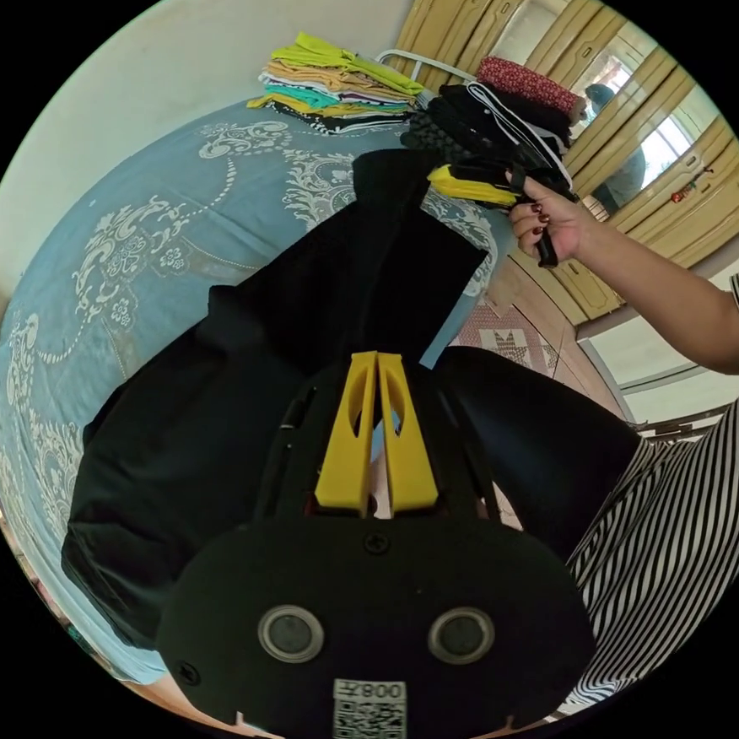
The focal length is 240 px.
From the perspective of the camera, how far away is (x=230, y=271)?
0.44m

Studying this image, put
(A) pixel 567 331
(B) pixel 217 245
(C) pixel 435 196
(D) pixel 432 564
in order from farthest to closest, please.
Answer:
1. (A) pixel 567 331
2. (C) pixel 435 196
3. (B) pixel 217 245
4. (D) pixel 432 564

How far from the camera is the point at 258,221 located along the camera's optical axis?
47.5cm

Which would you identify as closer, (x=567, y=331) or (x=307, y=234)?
(x=307, y=234)

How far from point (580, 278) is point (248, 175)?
224.3 centimetres

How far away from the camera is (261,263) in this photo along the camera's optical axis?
0.45 meters

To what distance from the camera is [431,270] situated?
1.681 feet

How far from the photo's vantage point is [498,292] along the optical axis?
63.99 inches

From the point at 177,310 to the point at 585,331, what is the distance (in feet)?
9.25

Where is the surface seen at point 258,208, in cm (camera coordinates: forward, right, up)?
(48.4, -28.7, 40.7)

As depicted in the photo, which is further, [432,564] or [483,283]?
[483,283]

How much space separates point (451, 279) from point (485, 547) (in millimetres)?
570

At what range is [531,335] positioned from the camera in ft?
5.46

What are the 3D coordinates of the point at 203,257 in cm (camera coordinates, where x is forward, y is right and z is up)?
(43.1, -38.4, 25.3)

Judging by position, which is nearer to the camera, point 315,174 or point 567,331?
point 315,174

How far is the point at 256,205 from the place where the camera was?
0.49 m

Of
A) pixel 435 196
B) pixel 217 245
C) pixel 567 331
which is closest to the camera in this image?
pixel 217 245

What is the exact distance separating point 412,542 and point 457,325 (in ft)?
1.78

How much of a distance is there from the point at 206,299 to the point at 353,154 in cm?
66.3

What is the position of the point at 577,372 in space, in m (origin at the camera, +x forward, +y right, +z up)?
(1.759, 2.009, -0.043)

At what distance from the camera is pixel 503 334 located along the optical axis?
1.58 m

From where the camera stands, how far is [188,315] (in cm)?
40.1

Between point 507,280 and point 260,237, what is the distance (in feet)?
6.19
